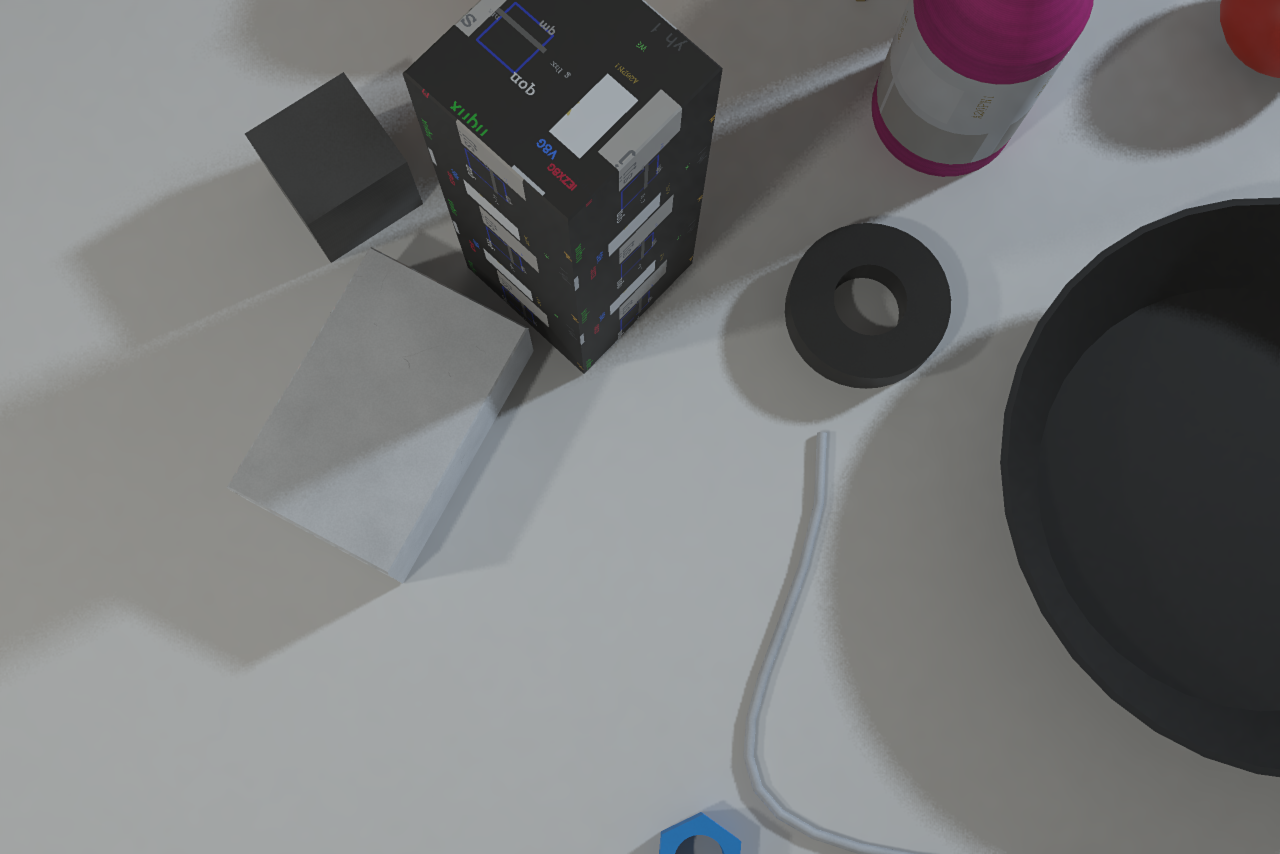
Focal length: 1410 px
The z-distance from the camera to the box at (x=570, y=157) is 43.5 centimetres.
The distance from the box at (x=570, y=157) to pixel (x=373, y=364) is 18.0 centimetres.
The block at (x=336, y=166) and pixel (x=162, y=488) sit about 15.9 centimetres from each other.
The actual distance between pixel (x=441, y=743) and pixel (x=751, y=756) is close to 12.9 centimetres.
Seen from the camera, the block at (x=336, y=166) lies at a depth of 58.7 centimetres.
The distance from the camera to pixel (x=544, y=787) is 58.5 centimetres.
